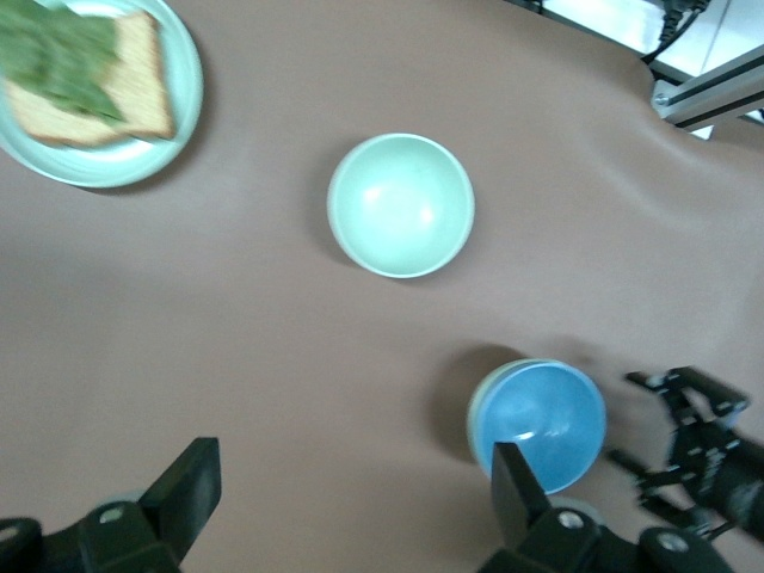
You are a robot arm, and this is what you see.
the green bowl seen at (x=478, y=412) L/R of the gripper ... right
fingertip approach offset of the green bowl seen at (x=478, y=412) ... 28.0 cm
